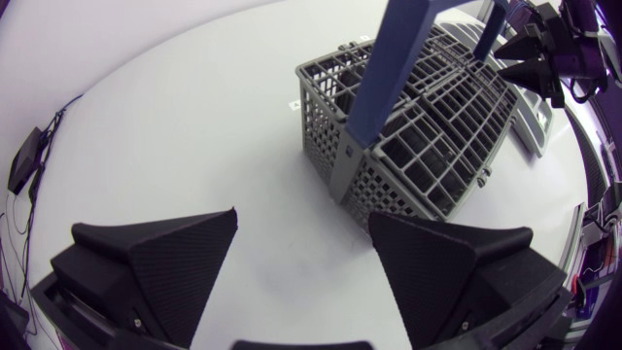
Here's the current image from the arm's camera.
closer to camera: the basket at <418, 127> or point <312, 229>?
Weighing the basket at <418, 127> against point <312, 229> for camera distance, the nearer is the basket at <418, 127>.
